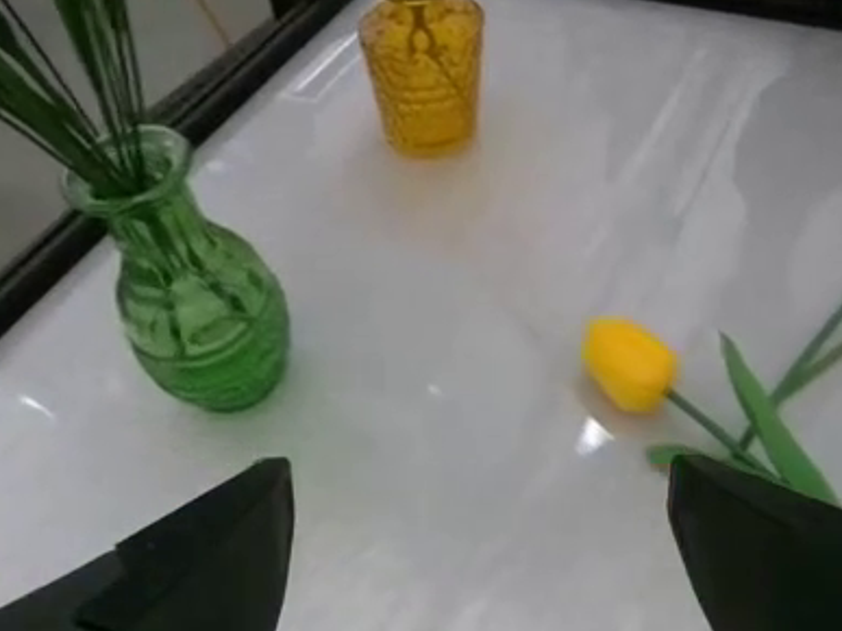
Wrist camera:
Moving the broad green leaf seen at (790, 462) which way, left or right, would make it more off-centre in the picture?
right
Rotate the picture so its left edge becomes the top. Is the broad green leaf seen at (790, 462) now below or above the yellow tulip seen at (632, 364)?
below
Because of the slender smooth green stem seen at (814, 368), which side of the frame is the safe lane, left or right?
left
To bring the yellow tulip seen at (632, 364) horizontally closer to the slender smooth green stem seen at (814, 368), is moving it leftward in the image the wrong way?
yes
